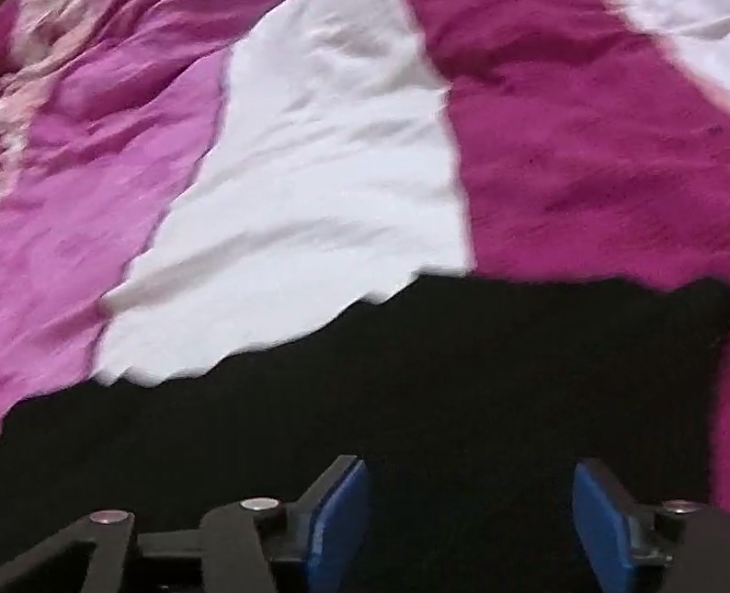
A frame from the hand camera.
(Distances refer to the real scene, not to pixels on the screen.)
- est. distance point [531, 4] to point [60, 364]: 48.0 cm
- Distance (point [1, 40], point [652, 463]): 143.4 cm
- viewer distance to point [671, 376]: 22.2 cm
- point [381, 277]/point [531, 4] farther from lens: point [531, 4]
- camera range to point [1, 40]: 120.2 cm
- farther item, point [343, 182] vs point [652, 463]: point [343, 182]
